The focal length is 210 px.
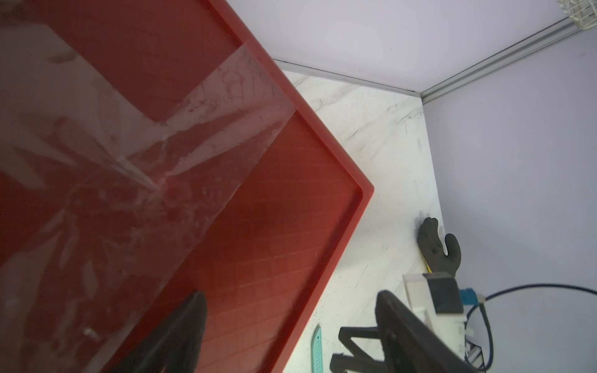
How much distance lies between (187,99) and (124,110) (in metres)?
0.026

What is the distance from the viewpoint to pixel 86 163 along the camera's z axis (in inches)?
3.27

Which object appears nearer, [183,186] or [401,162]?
[183,186]

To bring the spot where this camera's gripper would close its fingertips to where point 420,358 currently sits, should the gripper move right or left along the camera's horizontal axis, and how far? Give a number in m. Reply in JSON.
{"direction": "right", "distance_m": 0.039}

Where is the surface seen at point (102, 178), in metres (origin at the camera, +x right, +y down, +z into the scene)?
(-0.078, -0.002, 0.085)

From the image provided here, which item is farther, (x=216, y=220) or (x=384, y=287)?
(x=384, y=287)

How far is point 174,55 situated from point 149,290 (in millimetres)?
103

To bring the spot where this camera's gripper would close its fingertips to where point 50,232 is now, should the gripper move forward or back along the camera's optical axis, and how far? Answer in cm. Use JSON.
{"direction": "back", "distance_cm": 1.9}

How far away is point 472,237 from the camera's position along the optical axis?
59.3 centimetres

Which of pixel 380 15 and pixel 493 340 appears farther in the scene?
pixel 493 340

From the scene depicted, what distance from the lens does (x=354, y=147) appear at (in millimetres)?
471

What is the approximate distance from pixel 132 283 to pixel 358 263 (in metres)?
0.417

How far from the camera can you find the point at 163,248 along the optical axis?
9.2 cm

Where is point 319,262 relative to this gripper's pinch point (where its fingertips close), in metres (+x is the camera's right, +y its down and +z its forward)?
(0.016, -0.005, 0.034)

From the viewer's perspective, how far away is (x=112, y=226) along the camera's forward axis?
8.5 centimetres

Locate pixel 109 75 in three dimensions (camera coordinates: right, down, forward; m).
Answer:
(-0.080, -0.044, 0.090)

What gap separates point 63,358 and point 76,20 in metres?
0.123

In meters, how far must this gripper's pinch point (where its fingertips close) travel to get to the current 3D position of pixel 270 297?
0.022

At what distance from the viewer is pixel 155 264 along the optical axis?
9.0 centimetres

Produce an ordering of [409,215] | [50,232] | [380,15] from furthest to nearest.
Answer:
[409,215]
[380,15]
[50,232]

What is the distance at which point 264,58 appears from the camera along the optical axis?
0.128 m

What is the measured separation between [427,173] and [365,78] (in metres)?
0.307

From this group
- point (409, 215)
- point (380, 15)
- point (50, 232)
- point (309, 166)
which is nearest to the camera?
point (50, 232)

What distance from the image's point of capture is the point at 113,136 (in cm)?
8.8

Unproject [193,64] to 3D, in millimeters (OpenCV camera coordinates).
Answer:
(-52, -58, 108)

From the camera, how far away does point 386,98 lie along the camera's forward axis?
55.1cm

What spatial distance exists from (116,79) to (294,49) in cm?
37.4
